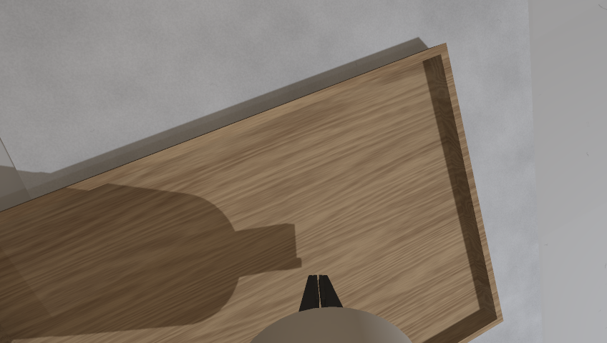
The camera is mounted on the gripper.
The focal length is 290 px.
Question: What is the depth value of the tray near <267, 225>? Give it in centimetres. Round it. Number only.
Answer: 15

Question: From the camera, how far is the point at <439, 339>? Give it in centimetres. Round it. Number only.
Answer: 19

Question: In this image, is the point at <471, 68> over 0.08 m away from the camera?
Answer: Yes.

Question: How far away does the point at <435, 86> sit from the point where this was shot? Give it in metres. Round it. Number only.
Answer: 0.16

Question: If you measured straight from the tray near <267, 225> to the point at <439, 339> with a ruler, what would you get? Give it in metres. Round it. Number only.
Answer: 0.14

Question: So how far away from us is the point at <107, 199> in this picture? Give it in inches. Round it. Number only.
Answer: 5

